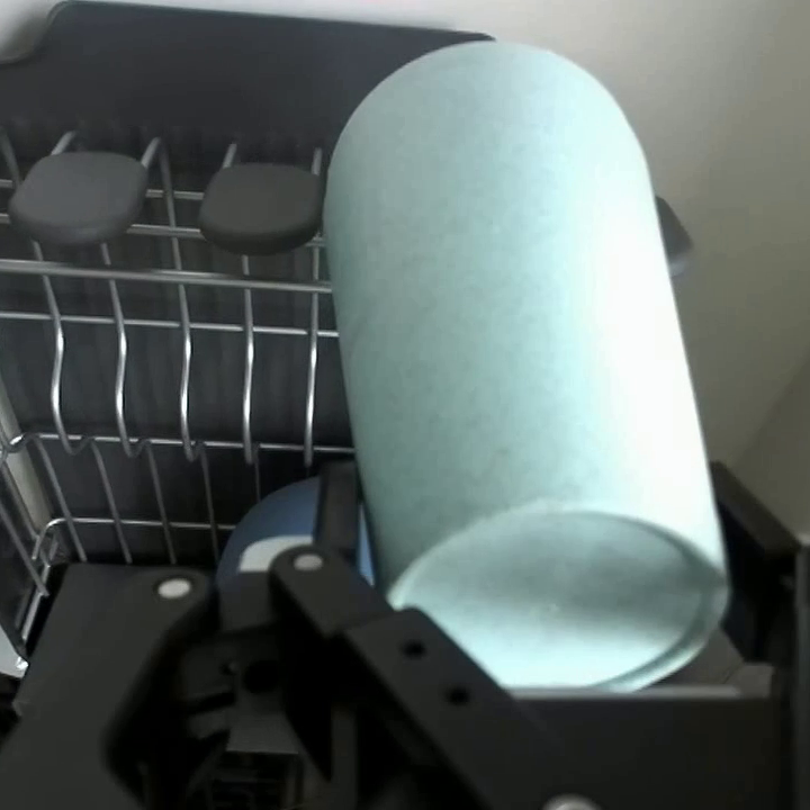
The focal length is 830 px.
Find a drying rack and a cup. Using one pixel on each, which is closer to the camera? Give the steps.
Drying rack: at (232, 69), depth ~ 33.6 cm
Cup: at (503, 294), depth ~ 14.3 cm
Comparison: 14.3 < 33.6
Closer to the camera: cup
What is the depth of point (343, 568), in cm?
12.0
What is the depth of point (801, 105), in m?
0.360
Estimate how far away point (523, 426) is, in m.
0.133
